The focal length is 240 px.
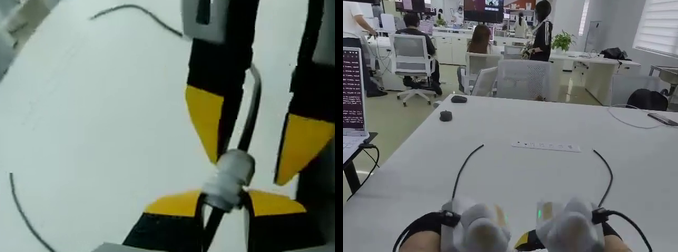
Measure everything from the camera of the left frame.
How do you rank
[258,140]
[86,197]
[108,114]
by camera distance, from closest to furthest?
[258,140] → [86,197] → [108,114]

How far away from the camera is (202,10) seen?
3.59 inches

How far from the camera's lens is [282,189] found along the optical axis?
0.650 feet

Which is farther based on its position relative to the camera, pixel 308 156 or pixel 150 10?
pixel 150 10

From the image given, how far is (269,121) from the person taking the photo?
236mm

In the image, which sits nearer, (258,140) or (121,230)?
(258,140)

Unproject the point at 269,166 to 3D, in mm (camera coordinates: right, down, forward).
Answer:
(97, 43, 215)

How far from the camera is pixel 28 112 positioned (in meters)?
0.544

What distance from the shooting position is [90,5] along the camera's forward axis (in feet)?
2.349

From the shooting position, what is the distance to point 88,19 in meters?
0.642

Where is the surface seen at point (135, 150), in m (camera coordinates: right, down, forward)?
(-0.043, 0.032, 0.311)

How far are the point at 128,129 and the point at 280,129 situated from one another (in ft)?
0.670

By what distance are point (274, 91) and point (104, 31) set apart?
0.443 m

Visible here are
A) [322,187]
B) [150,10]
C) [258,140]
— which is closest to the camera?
[322,187]

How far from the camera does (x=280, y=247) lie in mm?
62

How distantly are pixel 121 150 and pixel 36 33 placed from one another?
943mm

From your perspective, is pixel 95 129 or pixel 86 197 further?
pixel 95 129

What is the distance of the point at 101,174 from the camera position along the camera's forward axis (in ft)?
1.056

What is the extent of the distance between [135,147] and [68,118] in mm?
190

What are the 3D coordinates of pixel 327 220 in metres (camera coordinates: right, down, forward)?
(0.131, 0.090, 0.160)

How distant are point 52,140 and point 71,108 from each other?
73mm

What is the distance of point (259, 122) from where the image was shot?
241 millimetres

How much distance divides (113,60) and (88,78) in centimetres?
6.4
